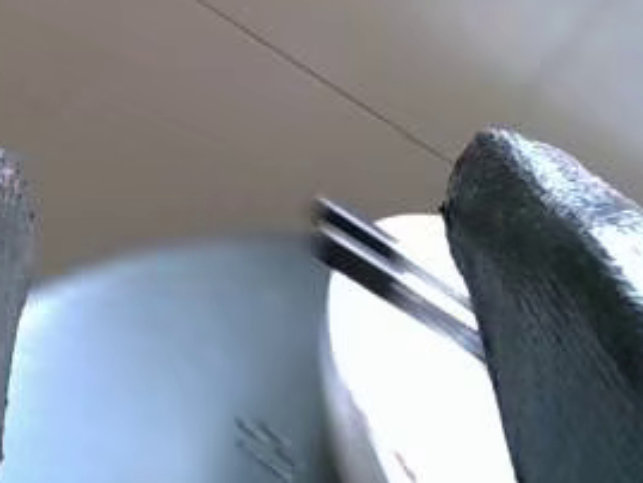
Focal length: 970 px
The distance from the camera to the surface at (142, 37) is 49.1 centimetres.
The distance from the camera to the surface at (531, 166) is 9.1 centimetres.
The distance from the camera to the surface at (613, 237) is 7.8 centimetres.
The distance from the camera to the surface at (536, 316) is 8.4 centimetres.
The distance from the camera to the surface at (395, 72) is 48.1 centimetres.
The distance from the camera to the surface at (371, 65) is 48.1 centimetres.
